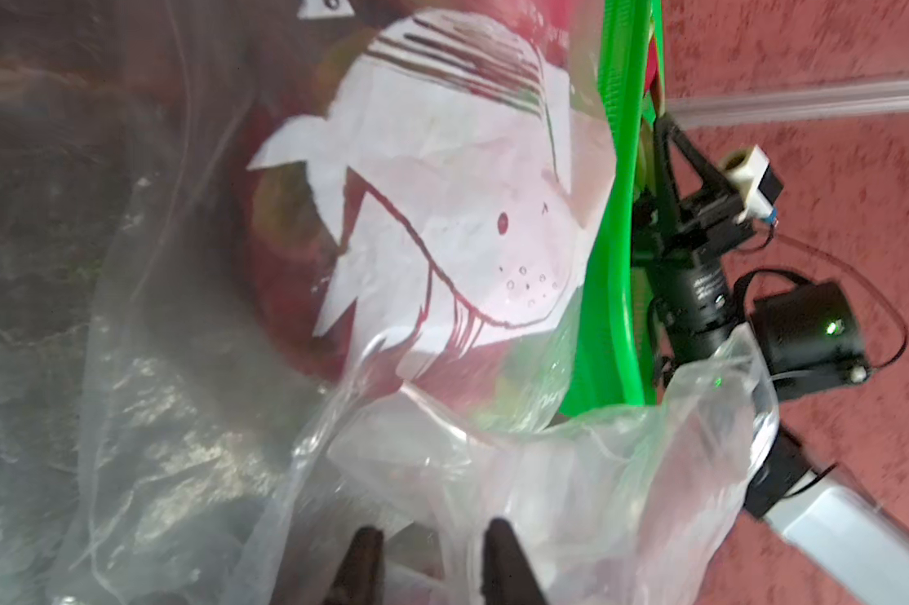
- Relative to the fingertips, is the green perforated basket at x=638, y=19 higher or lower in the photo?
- higher
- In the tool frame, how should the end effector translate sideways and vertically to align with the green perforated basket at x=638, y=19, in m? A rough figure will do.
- 0.14 m to the right and 0.04 m up
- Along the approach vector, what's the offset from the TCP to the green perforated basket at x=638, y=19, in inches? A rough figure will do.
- about 14 in
